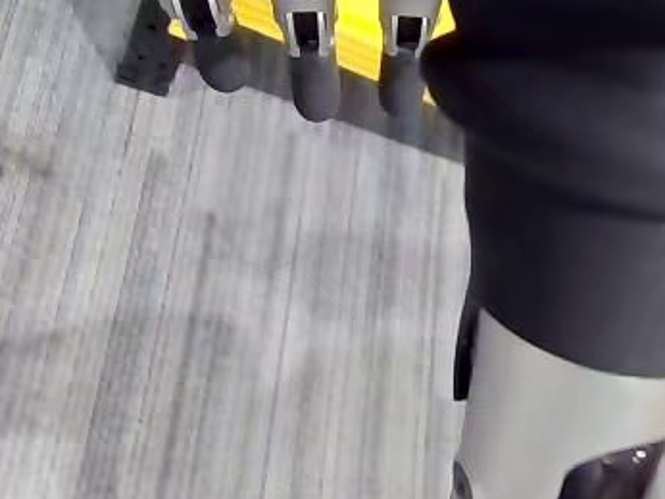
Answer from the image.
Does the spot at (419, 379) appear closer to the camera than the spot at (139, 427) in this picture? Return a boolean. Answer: False
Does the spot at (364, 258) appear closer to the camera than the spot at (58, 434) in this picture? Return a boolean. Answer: False
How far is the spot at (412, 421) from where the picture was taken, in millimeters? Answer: 668 mm.
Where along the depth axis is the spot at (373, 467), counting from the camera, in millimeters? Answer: About 646 mm from the camera.
